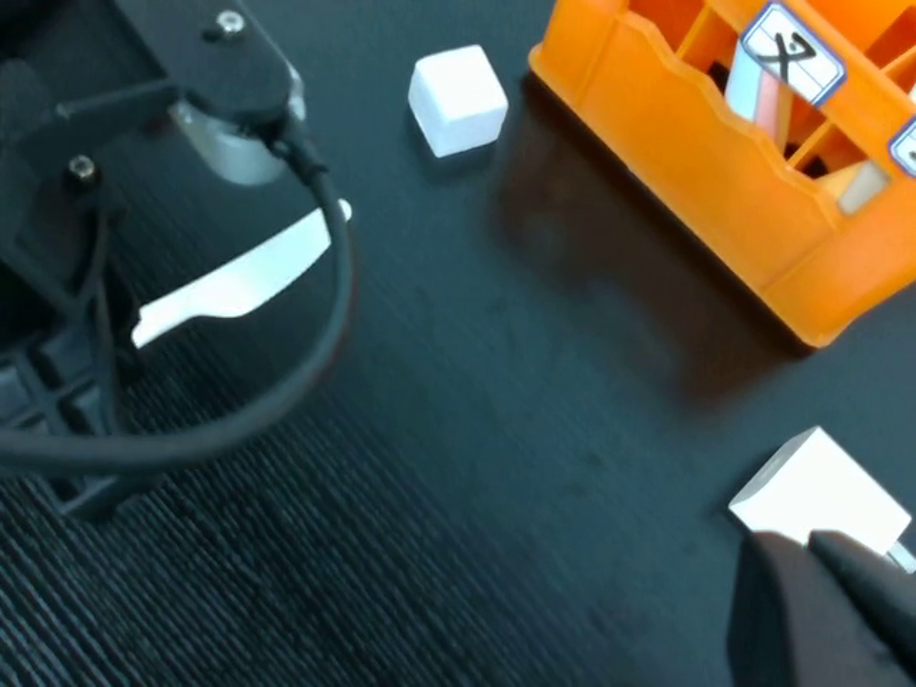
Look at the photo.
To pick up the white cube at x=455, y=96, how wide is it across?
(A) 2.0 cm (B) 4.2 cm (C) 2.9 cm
(B) 4.2 cm
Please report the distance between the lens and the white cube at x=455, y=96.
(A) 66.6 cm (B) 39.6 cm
(B) 39.6 cm
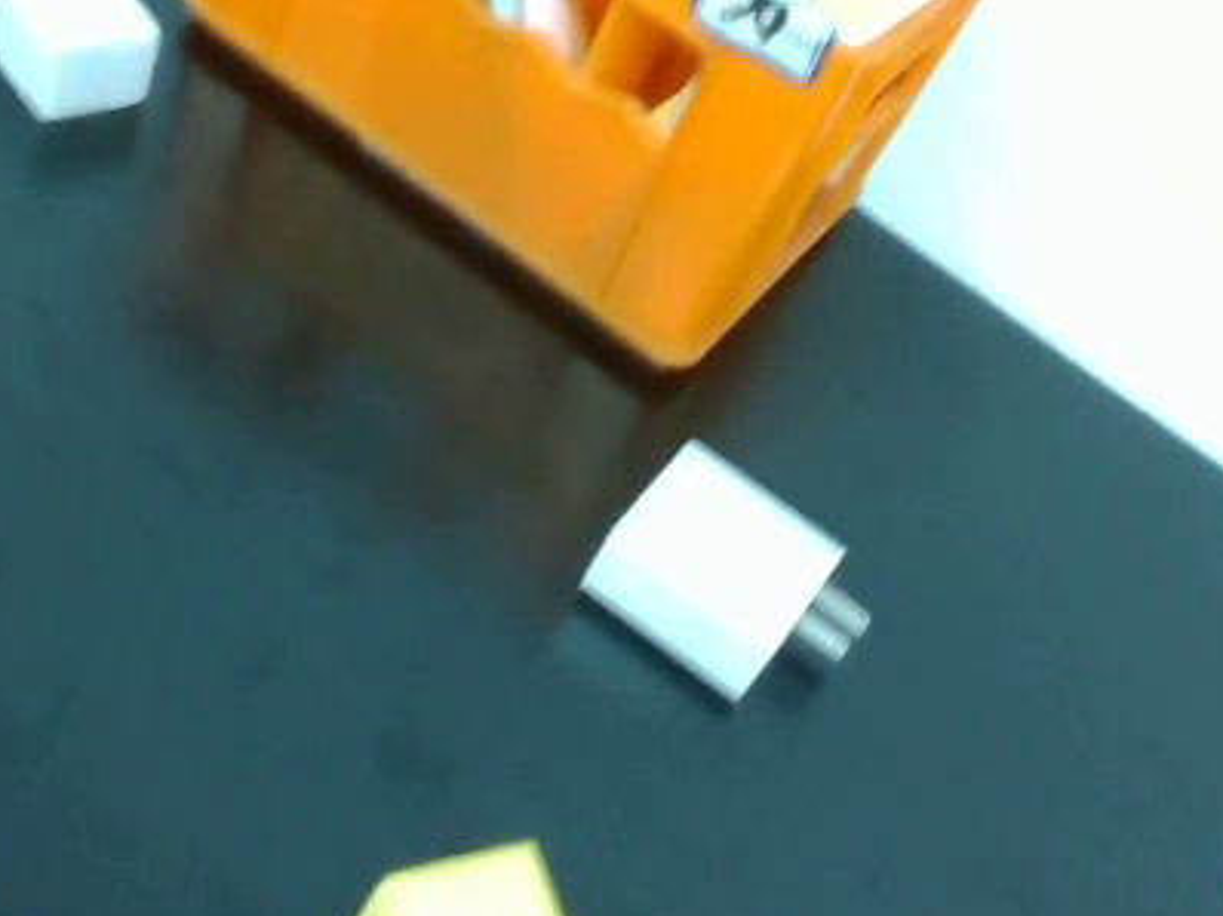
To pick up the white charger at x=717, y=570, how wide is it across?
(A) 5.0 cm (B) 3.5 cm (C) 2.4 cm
(A) 5.0 cm
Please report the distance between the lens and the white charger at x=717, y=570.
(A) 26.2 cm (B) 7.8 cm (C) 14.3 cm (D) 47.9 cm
(D) 47.9 cm
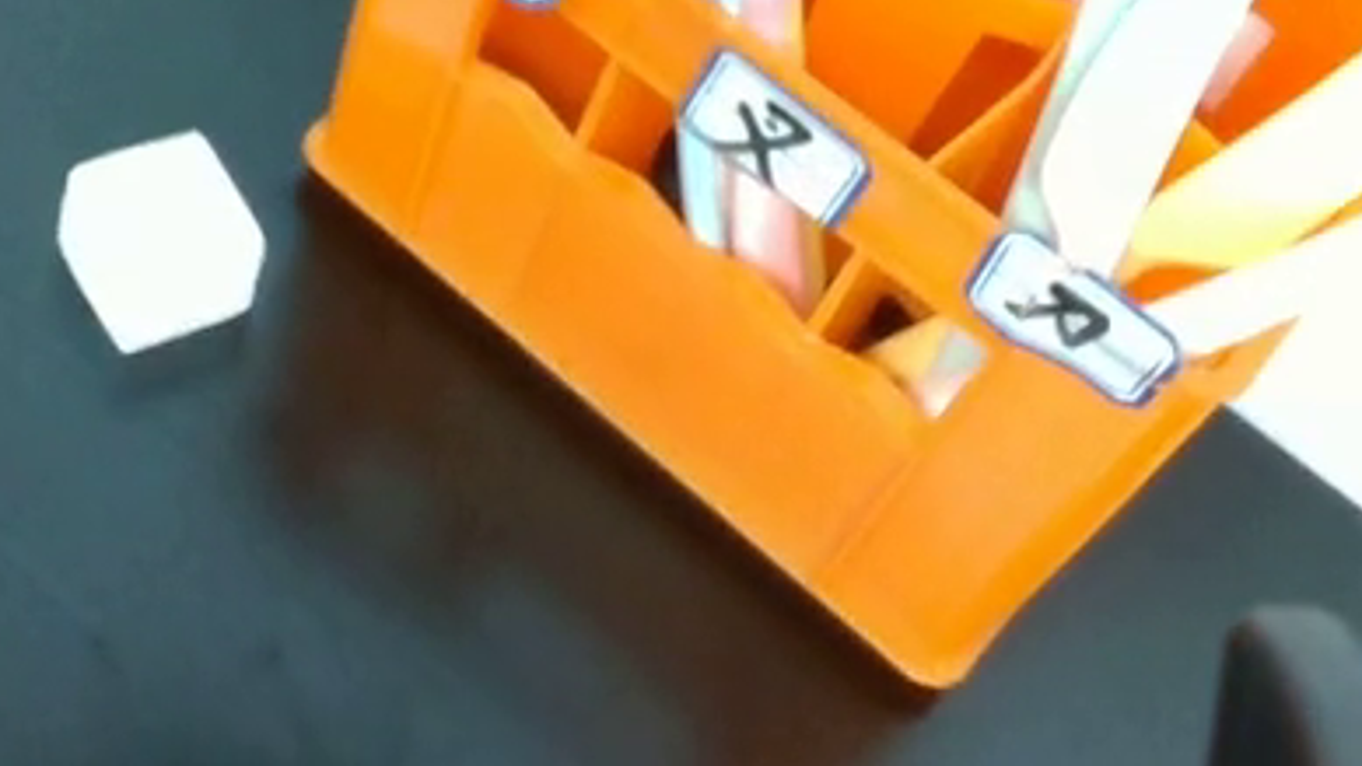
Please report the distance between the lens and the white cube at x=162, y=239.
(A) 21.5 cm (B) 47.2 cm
(B) 47.2 cm
